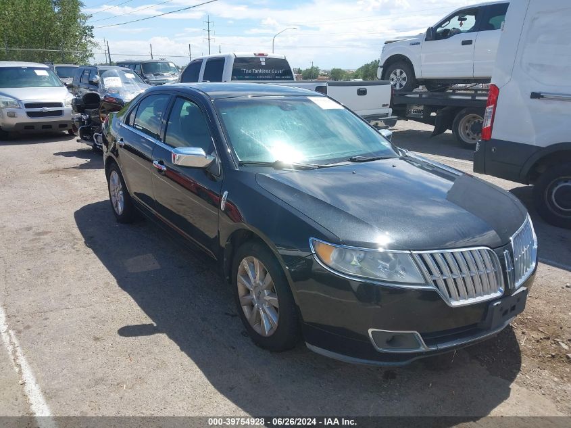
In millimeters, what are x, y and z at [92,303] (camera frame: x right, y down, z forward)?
(-1602, 748, 3969)

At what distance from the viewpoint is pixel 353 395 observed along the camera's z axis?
9.36 feet

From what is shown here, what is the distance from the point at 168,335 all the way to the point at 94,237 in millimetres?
2469

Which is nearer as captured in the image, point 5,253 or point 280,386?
point 280,386

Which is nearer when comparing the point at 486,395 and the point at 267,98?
the point at 486,395

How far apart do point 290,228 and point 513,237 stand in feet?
4.51

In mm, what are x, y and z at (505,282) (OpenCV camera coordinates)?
(1282, 399, 2785)

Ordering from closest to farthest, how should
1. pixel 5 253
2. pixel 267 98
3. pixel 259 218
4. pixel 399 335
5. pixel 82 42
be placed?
pixel 399 335
pixel 259 218
pixel 267 98
pixel 5 253
pixel 82 42

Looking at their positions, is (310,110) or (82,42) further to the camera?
(82,42)

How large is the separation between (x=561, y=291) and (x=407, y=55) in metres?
9.74

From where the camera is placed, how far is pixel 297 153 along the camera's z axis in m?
3.78

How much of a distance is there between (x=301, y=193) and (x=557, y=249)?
11.5 ft

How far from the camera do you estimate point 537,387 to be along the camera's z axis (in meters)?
2.93

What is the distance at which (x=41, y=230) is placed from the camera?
5.74 metres

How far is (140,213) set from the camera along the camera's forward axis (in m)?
5.43

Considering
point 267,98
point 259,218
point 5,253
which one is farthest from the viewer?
point 5,253

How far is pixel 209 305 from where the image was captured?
396cm

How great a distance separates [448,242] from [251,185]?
1364mm

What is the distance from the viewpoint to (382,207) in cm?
300

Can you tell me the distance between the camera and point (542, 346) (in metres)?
3.34

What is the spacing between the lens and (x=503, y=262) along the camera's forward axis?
2.78 m

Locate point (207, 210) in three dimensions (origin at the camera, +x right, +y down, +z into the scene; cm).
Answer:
(-60, -3, 370)

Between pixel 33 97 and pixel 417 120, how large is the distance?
10.0 meters
